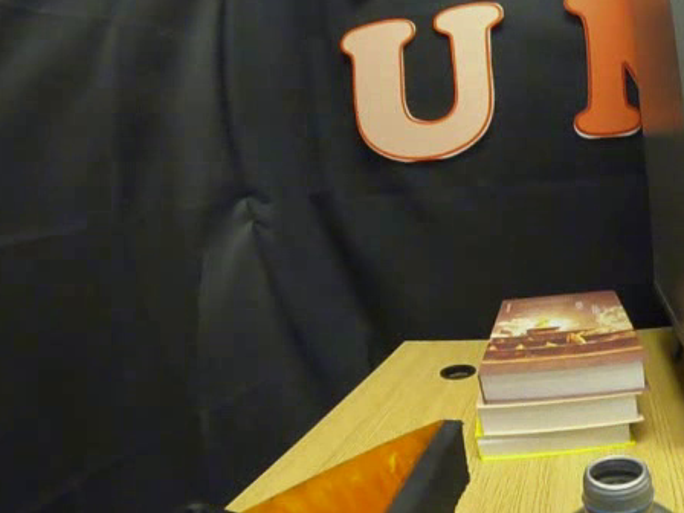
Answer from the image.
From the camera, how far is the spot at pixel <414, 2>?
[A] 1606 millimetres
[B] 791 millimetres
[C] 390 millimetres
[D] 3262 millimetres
[B]
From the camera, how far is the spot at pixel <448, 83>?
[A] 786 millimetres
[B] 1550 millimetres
[A]
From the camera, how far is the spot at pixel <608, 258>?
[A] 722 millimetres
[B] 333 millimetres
[A]
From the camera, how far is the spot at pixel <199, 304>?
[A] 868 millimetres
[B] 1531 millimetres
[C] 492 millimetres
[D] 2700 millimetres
[A]
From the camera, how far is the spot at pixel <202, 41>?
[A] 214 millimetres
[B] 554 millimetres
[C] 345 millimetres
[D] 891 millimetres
[D]
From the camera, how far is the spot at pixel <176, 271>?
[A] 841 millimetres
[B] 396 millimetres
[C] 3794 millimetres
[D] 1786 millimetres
[A]
